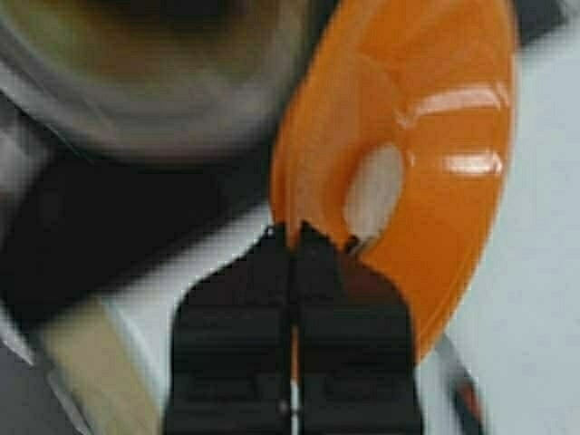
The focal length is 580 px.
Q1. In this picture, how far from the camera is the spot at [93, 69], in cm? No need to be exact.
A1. Approximately 27cm

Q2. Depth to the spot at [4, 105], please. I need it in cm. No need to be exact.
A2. Approximately 24cm

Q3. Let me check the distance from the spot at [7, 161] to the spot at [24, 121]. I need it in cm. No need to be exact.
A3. Approximately 2cm

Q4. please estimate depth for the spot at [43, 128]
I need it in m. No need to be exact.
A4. Approximately 0.25m

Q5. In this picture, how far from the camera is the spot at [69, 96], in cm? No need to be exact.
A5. Approximately 26cm

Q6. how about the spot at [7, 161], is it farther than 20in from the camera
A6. No

